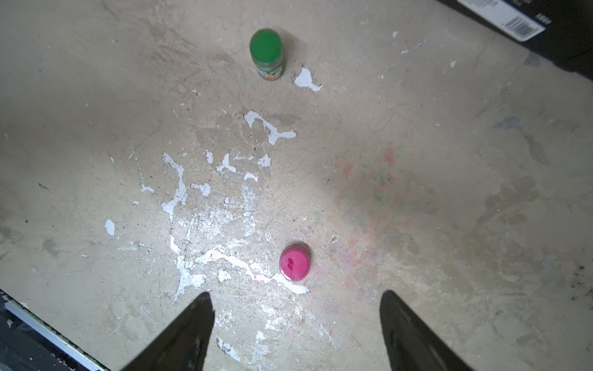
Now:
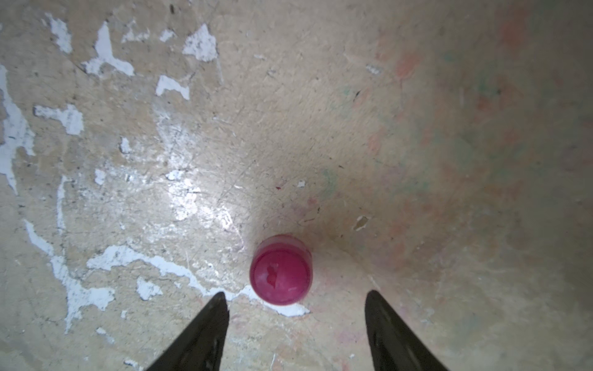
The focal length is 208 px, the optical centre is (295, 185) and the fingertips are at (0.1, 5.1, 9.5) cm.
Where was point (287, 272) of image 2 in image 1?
[298, 261]
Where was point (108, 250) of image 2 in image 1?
[207, 252]
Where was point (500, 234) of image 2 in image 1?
[404, 246]
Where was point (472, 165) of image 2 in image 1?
[383, 211]
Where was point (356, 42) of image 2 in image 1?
[326, 160]
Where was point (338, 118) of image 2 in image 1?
[320, 190]
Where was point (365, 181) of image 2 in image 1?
[334, 218]
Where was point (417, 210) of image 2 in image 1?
[360, 232]
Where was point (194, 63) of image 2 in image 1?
[261, 168]
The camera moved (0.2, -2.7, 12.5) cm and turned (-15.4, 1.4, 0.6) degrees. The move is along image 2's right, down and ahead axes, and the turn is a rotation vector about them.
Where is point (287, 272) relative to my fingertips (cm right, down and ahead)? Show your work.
In image 1: (298, 261)
Lens distortion: small
With the camera's turn undone = (298, 261) rotated by (15.4, -1.4, -0.6) degrees = (293, 202)
Disparity in y = 202 − 272 = -70 px
Pixels from centre = 202 − 185 = 17 px
Depth = (focal length × move down − pixels from centre × move ahead) / disparity = (208 × (-2.7) − 17 × 12.5) / (-70) = (-561.6 − 212.5) / (-70) = -774.1 / (-70) = 11.1 cm
Right of the camera ≈ -0.4 cm
Down from the camera ≈ 4.3 cm
Offset = (right, down, depth) − fingertips = (-0.4, 4.3, 11.1) − (0.1, 5.1, 9.5) = (-0.5, -0.8, 1.6) cm
If I closed now, would that point be between the fingertips? no
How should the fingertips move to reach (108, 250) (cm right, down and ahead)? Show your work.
In image 1: (207, 252)
Lens distortion: small
With the camera's turn undone = (207, 252) rotated by (15.4, -1.4, -0.6) degrees = (206, 195)
Disparity in x = 206 − 108 = 98 px
Pixels from centre = 206 − 295 = -89 px
Depth = (focal length × move right − pixels from centre × move ahead) / disparity = (208 × 0.2 − (-89) × 12.5) / 98 = (41.6 − (-1112.5)) / 98 = 1154.1 / 98 = 11.8 cm
Right of the camera ≈ -10.6 cm
Down from the camera ≈ 3.4 cm
Offset = (right, down, depth) − fingertips = (-10.6, 3.4, 11.8) − (0.1, 5.1, 9.5) = (-10.7, -1.7, 2.3) cm
If I closed now, would that point be between the fingertips? no
